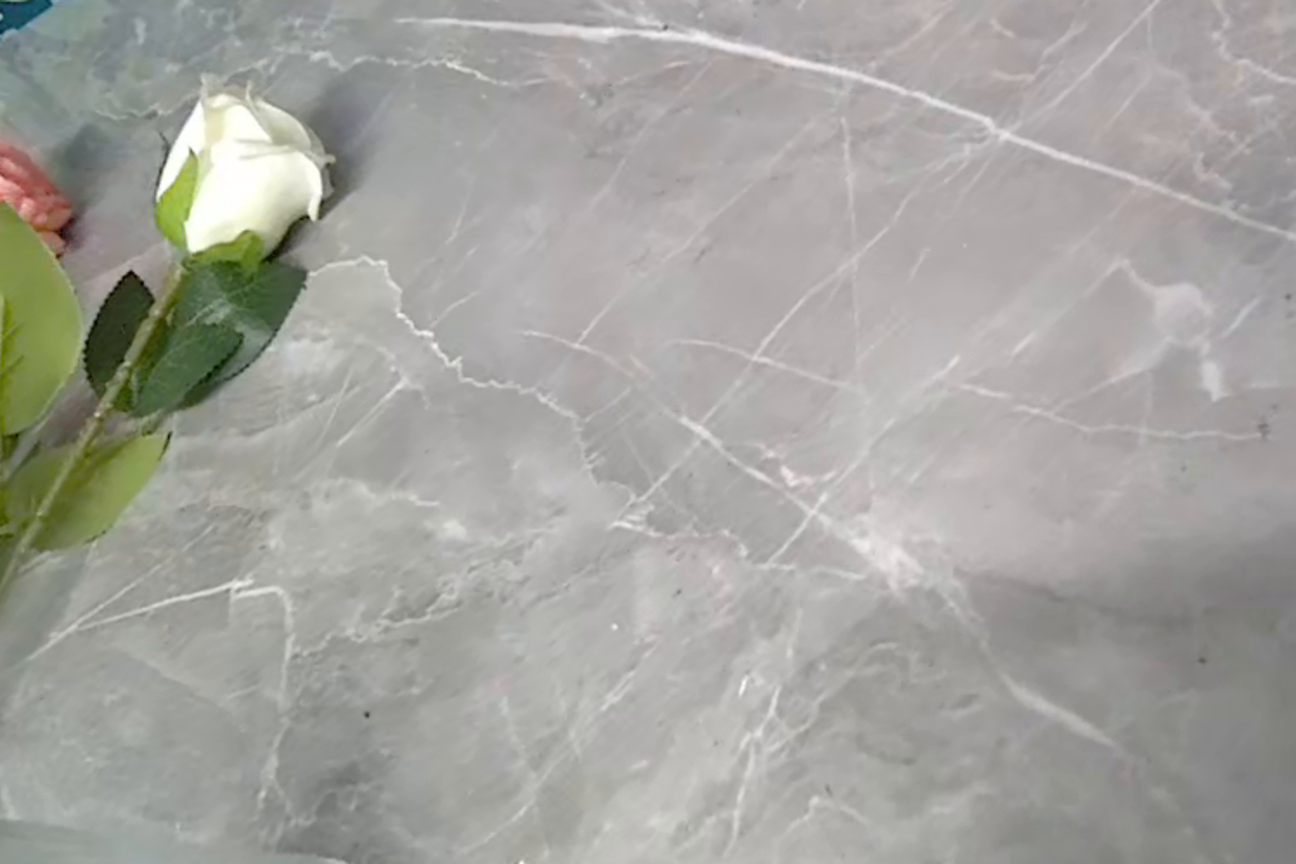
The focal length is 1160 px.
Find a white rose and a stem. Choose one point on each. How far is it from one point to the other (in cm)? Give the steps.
White rose: pixel (255, 167), depth ~ 38.2 cm
Stem: pixel (0, 570), depth ~ 38.9 cm
Offset in the image plane ~ 15.3 cm
Depth offset = 38.9 - 38.2 = 0.7 cm
Total distance = sqrt(offset in the image plane**2 + depth offset**2) = sqrt(15.3**2 + 0.7**2) = 15.3 cm
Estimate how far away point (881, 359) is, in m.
0.261
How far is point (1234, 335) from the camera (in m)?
0.221
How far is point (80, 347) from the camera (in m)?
0.382
